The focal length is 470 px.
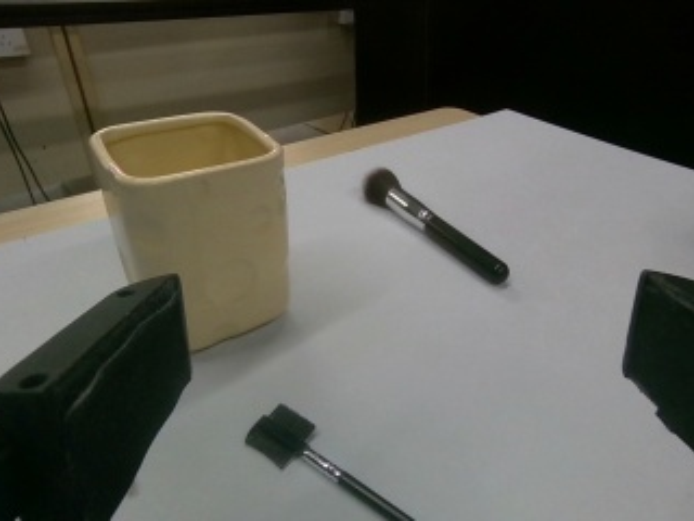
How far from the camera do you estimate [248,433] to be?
0.23m

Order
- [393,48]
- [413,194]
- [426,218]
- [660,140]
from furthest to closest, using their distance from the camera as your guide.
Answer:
[393,48] > [660,140] > [413,194] > [426,218]

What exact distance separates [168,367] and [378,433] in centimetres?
16.7

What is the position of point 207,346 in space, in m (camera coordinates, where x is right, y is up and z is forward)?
(-0.078, -0.048, 0.265)

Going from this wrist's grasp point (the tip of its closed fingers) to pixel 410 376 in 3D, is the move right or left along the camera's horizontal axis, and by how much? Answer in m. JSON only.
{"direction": "right", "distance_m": 0.022}

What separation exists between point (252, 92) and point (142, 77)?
0.38 meters

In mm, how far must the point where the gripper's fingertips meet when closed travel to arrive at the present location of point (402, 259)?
240

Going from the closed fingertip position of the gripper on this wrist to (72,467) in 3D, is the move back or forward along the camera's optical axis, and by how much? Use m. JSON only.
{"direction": "back", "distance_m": 0.053}

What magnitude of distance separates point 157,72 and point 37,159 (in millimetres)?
412

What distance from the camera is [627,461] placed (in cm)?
21.9

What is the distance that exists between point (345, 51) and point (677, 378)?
1.93 metres

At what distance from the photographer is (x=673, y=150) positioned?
894 mm

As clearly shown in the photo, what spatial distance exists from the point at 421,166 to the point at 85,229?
0.32 metres

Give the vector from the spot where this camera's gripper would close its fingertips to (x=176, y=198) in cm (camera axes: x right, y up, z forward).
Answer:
(-8.8, 3.5, 9.6)

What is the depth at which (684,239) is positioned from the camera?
0.39 meters

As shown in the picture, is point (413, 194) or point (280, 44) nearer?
point (413, 194)

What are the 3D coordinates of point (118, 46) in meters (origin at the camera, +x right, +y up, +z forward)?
(-0.632, 0.591, 1.312)

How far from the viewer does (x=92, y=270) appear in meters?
0.33

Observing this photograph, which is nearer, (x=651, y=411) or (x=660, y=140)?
(x=651, y=411)

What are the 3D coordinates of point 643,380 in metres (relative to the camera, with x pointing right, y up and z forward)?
(0.054, -0.022, 0.083)

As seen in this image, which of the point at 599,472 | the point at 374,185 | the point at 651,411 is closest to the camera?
the point at 599,472

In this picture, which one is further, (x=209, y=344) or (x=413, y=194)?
(x=413, y=194)

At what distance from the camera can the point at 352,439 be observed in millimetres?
225

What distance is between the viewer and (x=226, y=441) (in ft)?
0.73

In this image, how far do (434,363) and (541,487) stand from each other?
0.08 metres

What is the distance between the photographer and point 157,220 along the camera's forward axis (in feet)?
0.69

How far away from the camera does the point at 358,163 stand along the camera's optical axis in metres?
0.49
